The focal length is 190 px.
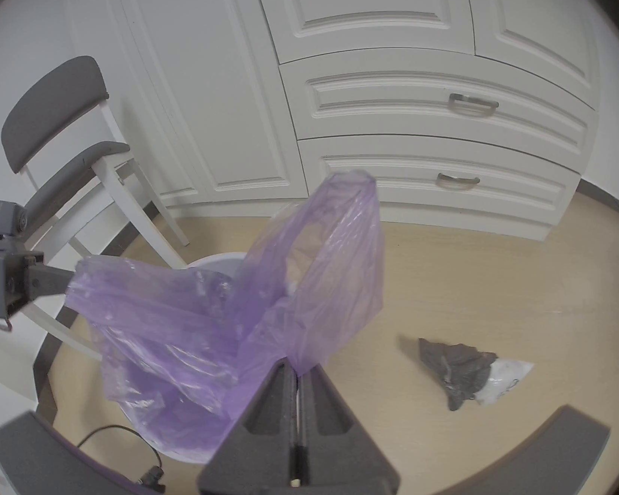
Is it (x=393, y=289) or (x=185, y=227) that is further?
(x=185, y=227)

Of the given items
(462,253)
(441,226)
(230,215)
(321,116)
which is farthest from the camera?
(230,215)

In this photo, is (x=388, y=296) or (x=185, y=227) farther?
(x=185, y=227)

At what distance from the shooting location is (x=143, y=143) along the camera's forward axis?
546 millimetres

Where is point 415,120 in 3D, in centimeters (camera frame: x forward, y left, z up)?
(34.8, -22.8, 27.0)

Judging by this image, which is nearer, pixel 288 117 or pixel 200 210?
pixel 288 117

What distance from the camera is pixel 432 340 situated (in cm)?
32.6

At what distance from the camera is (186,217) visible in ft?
2.774

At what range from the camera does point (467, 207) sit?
0.445m

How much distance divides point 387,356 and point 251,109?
2.070ft

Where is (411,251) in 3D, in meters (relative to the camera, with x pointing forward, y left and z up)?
(0.487, -0.270, -0.010)

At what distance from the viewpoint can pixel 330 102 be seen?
0.370 meters

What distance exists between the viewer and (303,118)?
0.412 meters

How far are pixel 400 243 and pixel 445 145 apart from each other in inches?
10.65

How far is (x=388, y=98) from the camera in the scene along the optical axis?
13.13 inches

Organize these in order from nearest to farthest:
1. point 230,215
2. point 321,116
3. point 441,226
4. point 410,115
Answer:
point 410,115, point 321,116, point 441,226, point 230,215

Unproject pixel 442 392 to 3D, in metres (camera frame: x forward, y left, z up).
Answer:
(0.256, -0.245, -0.253)

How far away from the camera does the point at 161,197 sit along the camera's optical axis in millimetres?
769

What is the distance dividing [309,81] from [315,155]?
0.179 metres

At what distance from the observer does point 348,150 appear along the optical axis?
0.446 m

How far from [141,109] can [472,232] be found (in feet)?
3.734

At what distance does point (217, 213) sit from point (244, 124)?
42.6 cm

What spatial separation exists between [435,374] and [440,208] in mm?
417
